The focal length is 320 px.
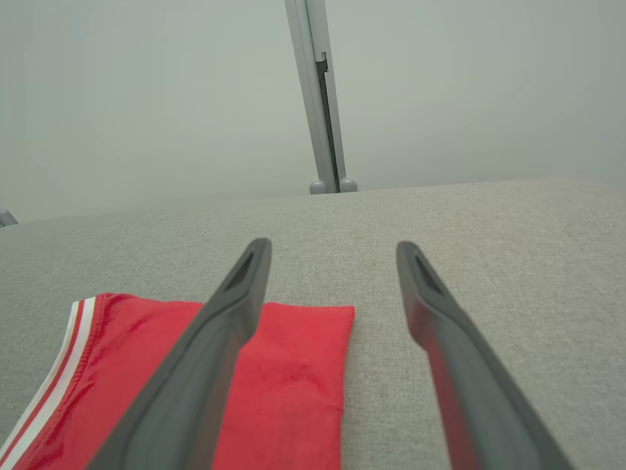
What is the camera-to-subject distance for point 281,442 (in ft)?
0.537

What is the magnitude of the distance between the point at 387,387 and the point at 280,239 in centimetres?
19.5

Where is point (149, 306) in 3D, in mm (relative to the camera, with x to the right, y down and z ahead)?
(-128, 56, 259)

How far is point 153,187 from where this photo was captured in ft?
2.677

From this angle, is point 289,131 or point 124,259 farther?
point 289,131

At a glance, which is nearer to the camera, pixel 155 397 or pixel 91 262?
pixel 155 397

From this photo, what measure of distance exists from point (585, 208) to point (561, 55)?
35.8 centimetres

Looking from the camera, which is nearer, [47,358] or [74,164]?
[47,358]

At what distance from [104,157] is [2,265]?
43.8 cm

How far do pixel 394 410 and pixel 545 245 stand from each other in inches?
8.15

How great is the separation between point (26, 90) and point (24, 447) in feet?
2.745

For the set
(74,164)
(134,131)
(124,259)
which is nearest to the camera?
(124,259)

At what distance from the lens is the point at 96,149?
780 millimetres

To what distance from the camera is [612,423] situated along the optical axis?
0.516ft

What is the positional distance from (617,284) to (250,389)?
0.282m

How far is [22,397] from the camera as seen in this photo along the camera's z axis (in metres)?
0.247

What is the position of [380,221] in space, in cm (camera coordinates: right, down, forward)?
(7.5, -1.5, 34.8)

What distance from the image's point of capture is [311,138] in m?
0.667

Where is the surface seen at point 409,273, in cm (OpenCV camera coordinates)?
(2.8, 1.1, 9.0)

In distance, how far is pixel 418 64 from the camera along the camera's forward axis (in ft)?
1.791

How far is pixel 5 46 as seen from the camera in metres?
0.669

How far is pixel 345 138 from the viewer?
25.71 inches

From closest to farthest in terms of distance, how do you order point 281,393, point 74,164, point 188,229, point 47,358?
point 281,393
point 47,358
point 188,229
point 74,164
